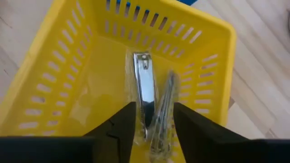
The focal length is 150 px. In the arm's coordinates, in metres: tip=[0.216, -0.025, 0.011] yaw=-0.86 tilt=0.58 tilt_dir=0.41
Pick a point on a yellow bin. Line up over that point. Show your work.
Yellow bin: pixel (63, 81)
Where the gripper would land: (152, 107)
Error right in the picture ~ -0.068 m
Error up in the picture ~ 0.018 m
Picture right, in the arm's axes = (cos(yaw), sin(yaw)) = (cos(-0.86), sin(-0.86)) = (0.652, -0.758)
Picture up, in the arm's axes = (-sin(yaw), cos(yaw)) = (0.758, 0.652)
Move = error right * picture right + error up * picture up = -0.068 * (0.652, -0.758) + 0.018 * (0.758, 0.652) = (-0.031, 0.063) m
Target = tip + move = (0.216, -0.025) + (-0.031, 0.063) = (0.185, 0.038) m
Length of the move = sqrt((-0.031)**2 + 0.063**2) = 0.070 m
Lined up already (within 0.02 m)? 0.070 >= 0.02, so no
